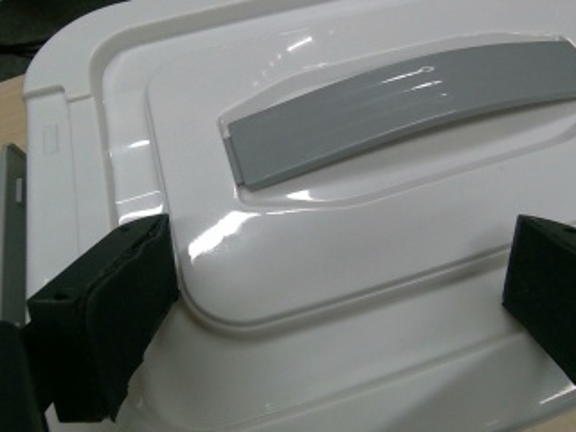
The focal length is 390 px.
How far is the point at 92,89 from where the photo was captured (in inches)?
6.07

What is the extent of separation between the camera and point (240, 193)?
0.374 ft

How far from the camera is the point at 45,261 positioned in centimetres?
10.3

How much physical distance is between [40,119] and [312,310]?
0.121m

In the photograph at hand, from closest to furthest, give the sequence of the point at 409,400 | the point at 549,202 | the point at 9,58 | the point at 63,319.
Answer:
the point at 63,319, the point at 409,400, the point at 549,202, the point at 9,58

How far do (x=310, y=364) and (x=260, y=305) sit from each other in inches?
0.71

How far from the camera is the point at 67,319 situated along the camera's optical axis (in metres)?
0.063

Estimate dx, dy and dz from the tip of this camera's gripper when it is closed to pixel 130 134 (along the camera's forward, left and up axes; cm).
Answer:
(3.0, 7.1, 3.7)

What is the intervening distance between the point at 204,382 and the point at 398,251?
2.21 inches

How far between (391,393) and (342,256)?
0.033 m

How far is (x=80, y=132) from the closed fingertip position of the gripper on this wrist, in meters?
0.098

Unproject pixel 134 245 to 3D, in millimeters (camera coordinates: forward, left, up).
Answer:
(80, 31, -6)

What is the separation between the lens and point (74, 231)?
109 mm

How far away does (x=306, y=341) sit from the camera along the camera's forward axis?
91 millimetres

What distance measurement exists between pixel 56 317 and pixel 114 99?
11.8 cm

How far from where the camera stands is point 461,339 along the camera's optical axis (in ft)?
0.290

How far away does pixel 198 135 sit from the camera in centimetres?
13.5

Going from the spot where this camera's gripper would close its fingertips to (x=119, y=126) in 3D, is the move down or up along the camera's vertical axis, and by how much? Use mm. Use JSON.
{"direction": "up", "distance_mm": 40}

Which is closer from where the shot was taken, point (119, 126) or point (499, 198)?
point (499, 198)

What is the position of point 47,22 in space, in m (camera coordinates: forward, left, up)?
(1.488, 0.892, 0.721)

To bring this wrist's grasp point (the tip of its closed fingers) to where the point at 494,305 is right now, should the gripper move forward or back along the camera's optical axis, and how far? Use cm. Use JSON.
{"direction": "back", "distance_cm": 2.2}

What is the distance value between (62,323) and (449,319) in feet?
0.260

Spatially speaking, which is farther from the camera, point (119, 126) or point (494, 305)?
point (119, 126)

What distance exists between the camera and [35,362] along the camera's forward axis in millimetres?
65

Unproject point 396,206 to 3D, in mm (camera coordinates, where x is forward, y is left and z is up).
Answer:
(106, -30, 3)

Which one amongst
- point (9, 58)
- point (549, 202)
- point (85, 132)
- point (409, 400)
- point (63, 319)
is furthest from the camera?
point (9, 58)
